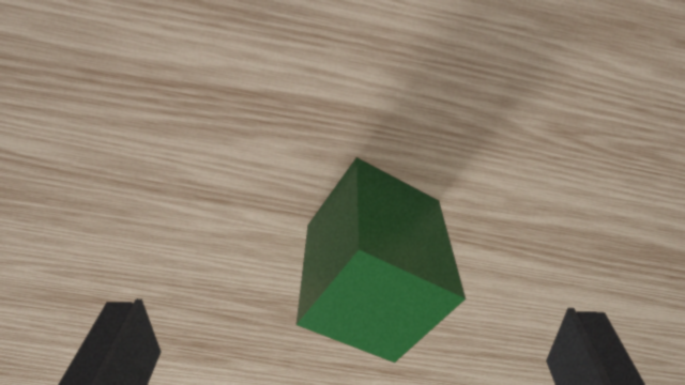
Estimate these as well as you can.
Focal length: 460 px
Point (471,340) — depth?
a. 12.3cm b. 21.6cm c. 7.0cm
b.
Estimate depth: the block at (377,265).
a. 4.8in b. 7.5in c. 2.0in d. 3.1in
a.
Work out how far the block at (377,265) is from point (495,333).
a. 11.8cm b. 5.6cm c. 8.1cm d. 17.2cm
a.
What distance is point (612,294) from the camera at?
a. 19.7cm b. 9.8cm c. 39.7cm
a.
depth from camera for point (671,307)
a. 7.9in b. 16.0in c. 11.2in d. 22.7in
a.
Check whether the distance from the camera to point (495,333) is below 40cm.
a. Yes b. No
a.
